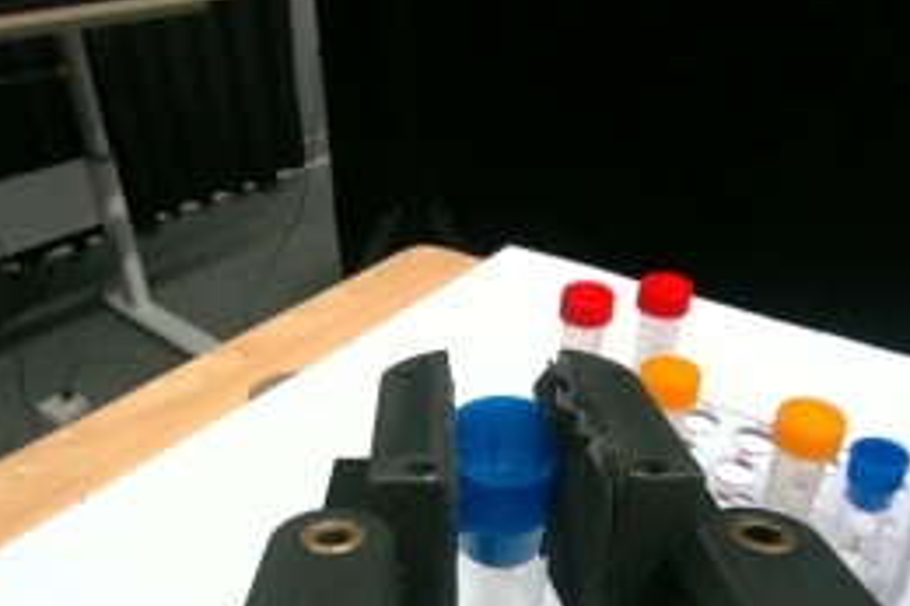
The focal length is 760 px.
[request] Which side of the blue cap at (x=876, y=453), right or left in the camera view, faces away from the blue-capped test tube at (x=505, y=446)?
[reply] right
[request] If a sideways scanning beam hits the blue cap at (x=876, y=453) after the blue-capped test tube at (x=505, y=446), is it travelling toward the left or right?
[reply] right
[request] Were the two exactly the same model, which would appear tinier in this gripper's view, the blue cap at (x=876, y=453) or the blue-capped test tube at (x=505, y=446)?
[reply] the blue cap
